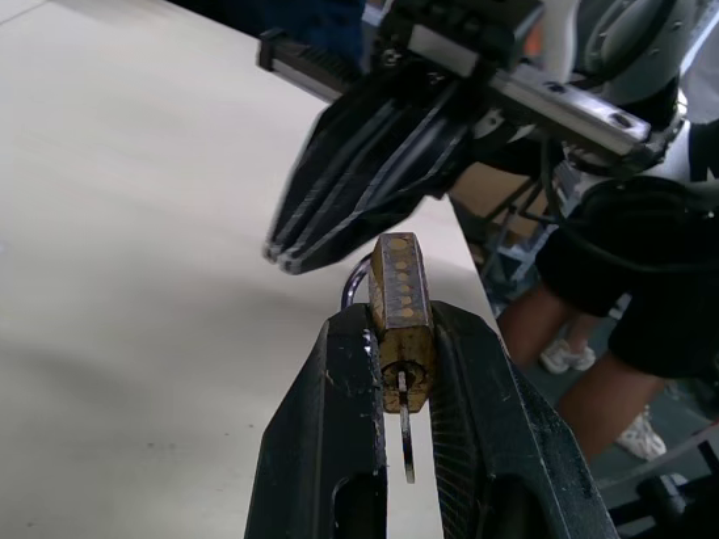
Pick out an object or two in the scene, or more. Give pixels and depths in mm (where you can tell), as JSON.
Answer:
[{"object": "brass padlock", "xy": [402, 304], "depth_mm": 93}, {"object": "key", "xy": [404, 445]}]

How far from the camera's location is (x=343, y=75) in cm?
16.8

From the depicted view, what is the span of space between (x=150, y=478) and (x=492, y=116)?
0.157 m

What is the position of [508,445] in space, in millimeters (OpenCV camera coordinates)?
(18, 21, 62)

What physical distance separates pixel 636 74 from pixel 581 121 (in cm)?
12.0

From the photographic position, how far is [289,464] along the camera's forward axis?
6.2 cm

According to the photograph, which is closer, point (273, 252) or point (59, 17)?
point (273, 252)

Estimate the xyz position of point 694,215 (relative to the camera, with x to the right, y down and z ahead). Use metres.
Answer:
(0.199, -0.032, 0.308)

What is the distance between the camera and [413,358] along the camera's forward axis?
0.089 metres

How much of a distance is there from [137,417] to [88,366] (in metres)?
0.029

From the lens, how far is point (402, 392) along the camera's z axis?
0.089 metres

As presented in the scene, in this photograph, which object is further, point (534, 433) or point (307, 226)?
point (307, 226)

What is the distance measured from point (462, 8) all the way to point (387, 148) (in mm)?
50

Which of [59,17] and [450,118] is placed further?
[59,17]

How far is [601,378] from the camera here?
3.042 ft

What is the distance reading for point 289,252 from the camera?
0.341ft

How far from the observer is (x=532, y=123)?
0.146 metres

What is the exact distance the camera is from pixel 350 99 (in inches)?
5.26
